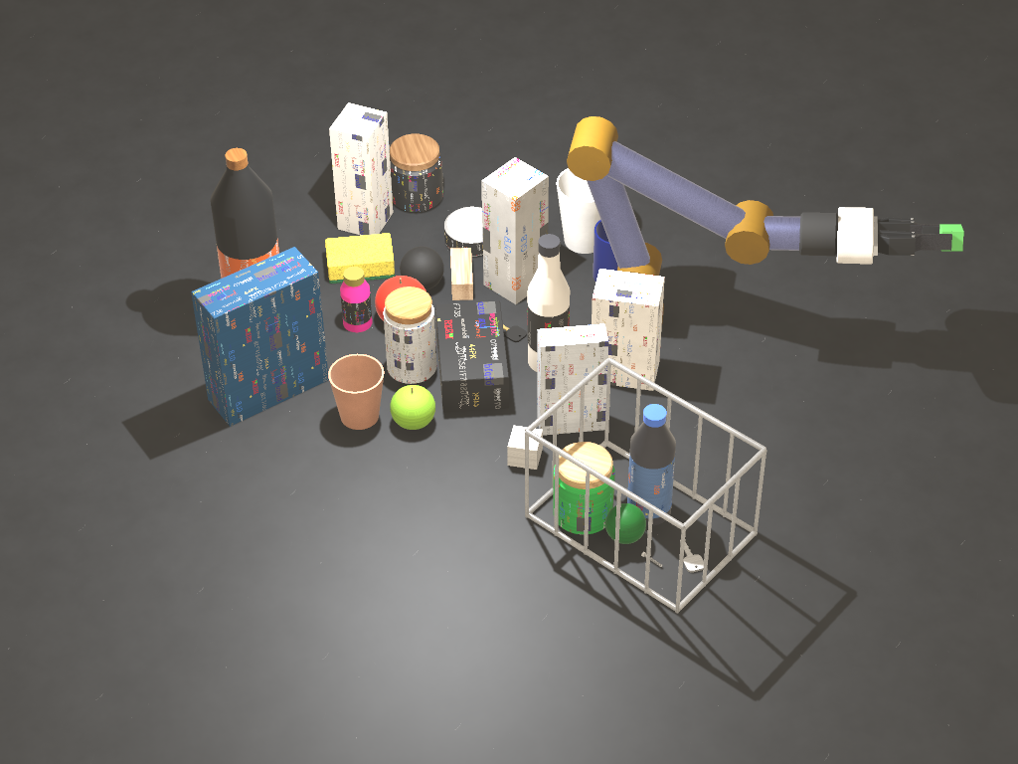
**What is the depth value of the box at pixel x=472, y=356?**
~2.97 m

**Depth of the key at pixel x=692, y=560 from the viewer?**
~2.78 m

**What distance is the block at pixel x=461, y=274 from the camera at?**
~3.14 m

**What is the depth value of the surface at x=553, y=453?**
~2.82 m

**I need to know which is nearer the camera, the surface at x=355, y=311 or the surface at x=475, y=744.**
the surface at x=475, y=744

